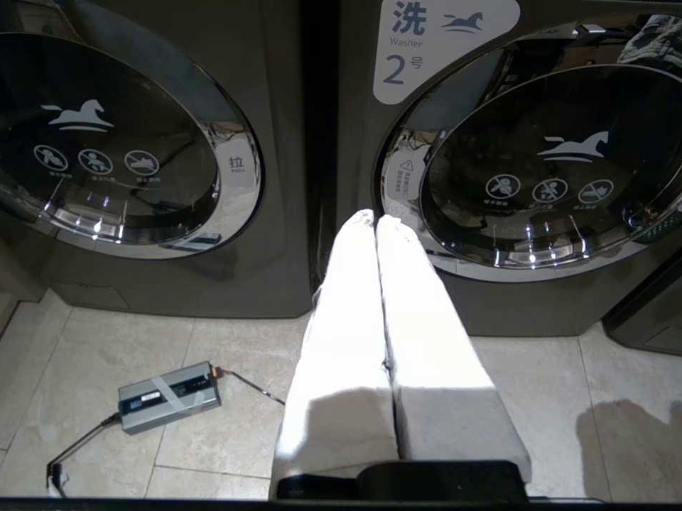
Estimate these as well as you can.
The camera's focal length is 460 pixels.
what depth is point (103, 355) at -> 115 cm
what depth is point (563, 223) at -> 82 cm
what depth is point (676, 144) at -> 67 cm
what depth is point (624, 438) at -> 106 cm
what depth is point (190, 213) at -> 85 cm
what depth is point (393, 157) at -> 70 cm
